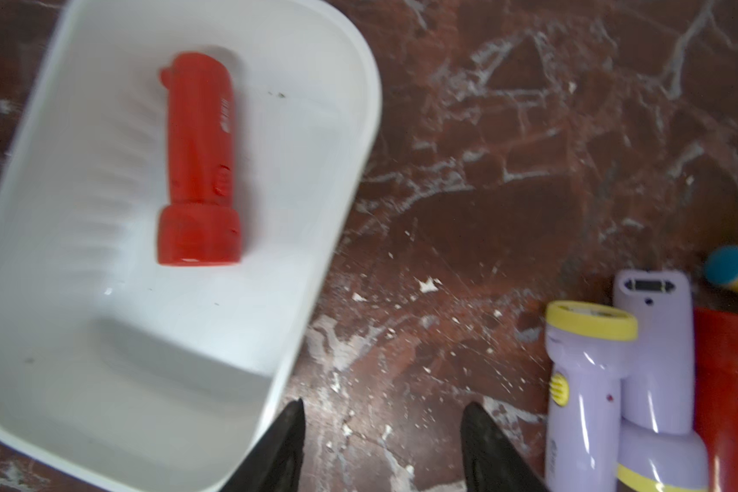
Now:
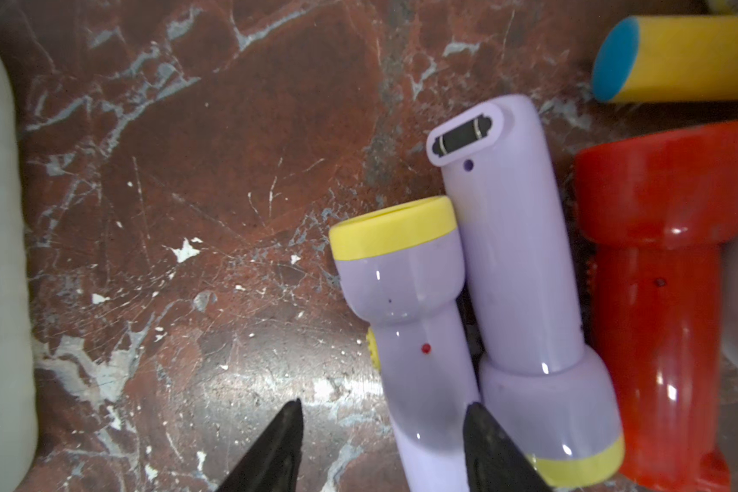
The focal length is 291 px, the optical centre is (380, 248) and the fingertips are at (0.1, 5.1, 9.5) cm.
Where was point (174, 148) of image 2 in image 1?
[443, 221]
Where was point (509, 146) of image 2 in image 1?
[677, 301]
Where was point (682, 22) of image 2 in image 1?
out of view
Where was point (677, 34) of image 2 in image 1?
out of view
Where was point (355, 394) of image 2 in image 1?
[510, 416]
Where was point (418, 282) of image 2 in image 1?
[612, 361]
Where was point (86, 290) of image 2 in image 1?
[351, 289]
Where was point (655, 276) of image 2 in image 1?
out of view
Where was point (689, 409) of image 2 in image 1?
out of view
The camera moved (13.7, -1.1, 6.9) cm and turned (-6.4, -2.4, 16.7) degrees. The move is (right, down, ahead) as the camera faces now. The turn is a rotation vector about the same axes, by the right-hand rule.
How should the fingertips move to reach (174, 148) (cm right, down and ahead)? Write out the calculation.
Match in image 1: (443, 221)
Lens distortion: small
Corrected for the turn = (443, 221) rotated by (6.4, 2.4, -16.7) degrees = (442, 168)
Parallax in x = 442 - 174 = 268 px
Pixels from centre = 442 - 380 = 62 px
Depth = (focal length × move right - pixels from centre × move ahead) / parallax = (291 × 13.7 - 62 × 6.9) / 268 = (3986.7 - 427.8) / 268 = 3558.9 / 268 = 13.3 cm
Right of the camera ≈ -9.4 cm
Down from the camera ≈ -4.3 cm
Offset = (right, down, depth) - fingertips = (-9.4, -4.3, 13.3) - (0.1, 5.1, 9.5) = (-9.5, -9.4, 3.8) cm
Between the fingers? no
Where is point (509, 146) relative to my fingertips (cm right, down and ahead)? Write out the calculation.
Match in image 1: (677, 301)
Lens distortion: small
Corrected for the turn = (677, 301) rotated by (6.4, 2.4, -16.7) degrees = (702, 177)
Parallax in x = 702 - 509 = 193 px
Pixels from centre = 702 - 380 = 322 px
Depth = (focal length × move right - pixels from centre × move ahead) / parallax = (291 × 13.7 - 322 × 6.9) / 193 = (3986.7 - 2221.8) / 193 = 1764.9 / 193 = 9.1 cm
Right of the camera ≈ 4.1 cm
Down from the camera ≈ -3.0 cm
Offset = (right, down, depth) - fingertips = (4.1, -3.0, 9.1) - (0.1, 5.1, 9.5) = (4.0, -8.1, -0.4) cm
Between the fingers? no
